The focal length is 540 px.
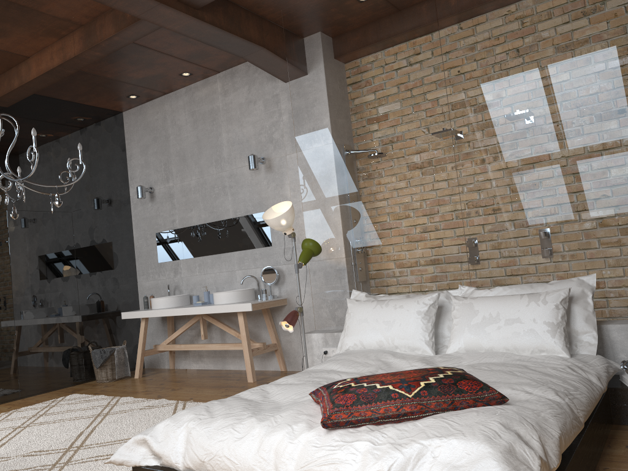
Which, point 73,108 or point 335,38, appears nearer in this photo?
point 335,38

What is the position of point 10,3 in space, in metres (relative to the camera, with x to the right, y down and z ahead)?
(-2.41, -1.84, 4.31)

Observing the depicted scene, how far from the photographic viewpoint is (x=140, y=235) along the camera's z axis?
7008 millimetres

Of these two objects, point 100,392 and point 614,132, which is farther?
point 100,392

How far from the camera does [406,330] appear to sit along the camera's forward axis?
3.54 m

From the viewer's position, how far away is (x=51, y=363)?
5998 mm

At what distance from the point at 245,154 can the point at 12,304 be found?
2.92 meters

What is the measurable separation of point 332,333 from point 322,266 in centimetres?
61

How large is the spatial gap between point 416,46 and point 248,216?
104 inches

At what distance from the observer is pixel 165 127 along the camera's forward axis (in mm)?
6728

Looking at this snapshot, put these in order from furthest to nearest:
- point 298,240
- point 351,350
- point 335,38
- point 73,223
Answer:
point 73,223 > point 298,240 > point 335,38 > point 351,350

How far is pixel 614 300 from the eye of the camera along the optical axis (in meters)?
3.41

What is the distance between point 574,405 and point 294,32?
148 inches

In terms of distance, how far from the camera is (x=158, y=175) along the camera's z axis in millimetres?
6804

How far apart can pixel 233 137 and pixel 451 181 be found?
2.90 m

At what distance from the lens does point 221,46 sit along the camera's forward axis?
4.82 metres

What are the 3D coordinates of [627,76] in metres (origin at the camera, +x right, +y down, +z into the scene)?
(1.94, -0.98, 3.37)

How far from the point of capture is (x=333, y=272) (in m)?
4.60

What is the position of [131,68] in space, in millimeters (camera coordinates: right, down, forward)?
(-1957, -1786, 5833)

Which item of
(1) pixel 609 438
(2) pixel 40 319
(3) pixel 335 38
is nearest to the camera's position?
(1) pixel 609 438

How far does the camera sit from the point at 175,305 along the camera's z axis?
6123 mm

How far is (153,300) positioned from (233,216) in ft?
4.35

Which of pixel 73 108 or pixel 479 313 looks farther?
pixel 73 108
